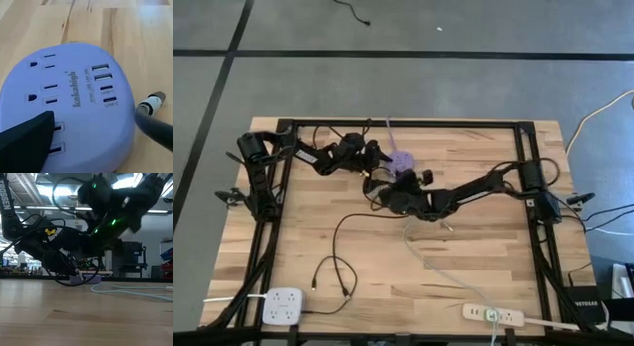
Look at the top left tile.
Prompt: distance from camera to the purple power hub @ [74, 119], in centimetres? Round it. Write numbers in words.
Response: Twelve centimetres.

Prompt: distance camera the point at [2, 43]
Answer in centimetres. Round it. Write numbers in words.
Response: Twenty-four centimetres.

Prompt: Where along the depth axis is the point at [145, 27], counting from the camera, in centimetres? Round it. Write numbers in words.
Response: Twenty-three centimetres.

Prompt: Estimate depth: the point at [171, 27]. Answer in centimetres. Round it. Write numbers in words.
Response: Twenty-two centimetres.

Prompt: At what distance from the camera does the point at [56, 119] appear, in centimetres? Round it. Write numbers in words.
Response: Twelve centimetres.

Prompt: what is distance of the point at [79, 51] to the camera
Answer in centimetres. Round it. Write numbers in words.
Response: Sixteen centimetres.

